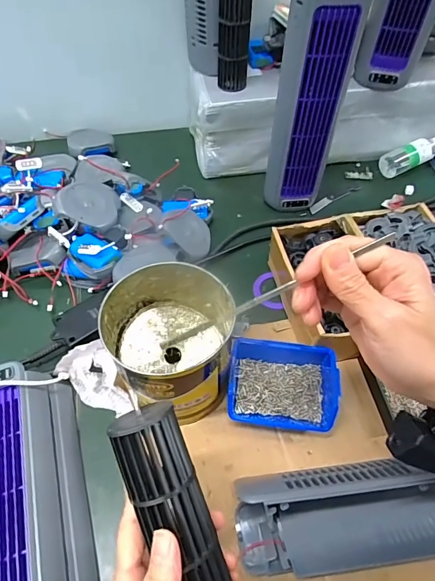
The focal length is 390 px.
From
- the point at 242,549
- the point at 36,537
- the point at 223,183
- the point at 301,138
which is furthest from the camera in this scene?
the point at 223,183

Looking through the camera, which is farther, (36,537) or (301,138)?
(301,138)

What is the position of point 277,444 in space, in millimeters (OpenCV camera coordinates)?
(63, 159, 408)

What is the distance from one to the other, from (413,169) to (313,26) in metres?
0.351

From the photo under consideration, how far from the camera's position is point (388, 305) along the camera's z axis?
0.229 meters

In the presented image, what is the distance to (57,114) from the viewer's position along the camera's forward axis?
0.718 meters

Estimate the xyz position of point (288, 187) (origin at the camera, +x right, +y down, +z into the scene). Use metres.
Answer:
(0.104, -0.152, 0.580)

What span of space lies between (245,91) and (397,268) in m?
0.454

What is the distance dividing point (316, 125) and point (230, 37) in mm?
176

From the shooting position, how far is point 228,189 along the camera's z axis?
650 mm

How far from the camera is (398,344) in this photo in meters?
0.225

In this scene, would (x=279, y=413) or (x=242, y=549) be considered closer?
(x=242, y=549)

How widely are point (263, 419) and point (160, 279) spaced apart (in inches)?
7.20

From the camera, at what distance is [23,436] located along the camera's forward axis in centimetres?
36.6

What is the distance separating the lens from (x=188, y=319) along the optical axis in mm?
444

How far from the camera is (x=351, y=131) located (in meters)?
0.651

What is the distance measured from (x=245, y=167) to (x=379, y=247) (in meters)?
0.439

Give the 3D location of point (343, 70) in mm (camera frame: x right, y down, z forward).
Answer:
(143, -250, 449)

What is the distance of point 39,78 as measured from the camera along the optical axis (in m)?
0.776

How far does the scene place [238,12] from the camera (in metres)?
0.512

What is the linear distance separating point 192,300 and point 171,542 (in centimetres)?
25.3

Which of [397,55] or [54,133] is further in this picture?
[54,133]

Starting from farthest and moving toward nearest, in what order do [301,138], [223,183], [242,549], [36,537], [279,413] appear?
1. [223,183]
2. [301,138]
3. [279,413]
4. [242,549]
5. [36,537]
